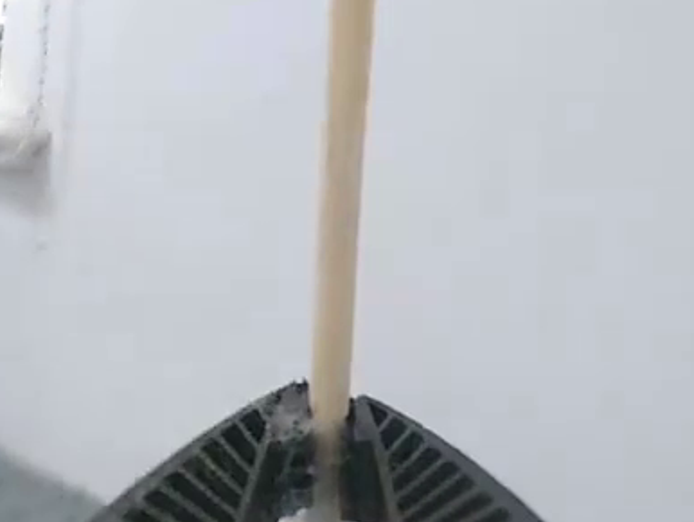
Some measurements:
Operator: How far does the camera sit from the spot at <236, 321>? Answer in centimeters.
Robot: 56.3 cm.
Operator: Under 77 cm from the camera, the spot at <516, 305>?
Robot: Yes.
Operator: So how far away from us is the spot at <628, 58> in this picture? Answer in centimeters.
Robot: 42.8 cm.
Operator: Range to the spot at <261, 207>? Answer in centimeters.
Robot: 53.4 cm.
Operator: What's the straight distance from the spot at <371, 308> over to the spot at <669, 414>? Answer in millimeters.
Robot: 183 mm.
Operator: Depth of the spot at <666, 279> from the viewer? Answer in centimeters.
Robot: 43.3 cm.
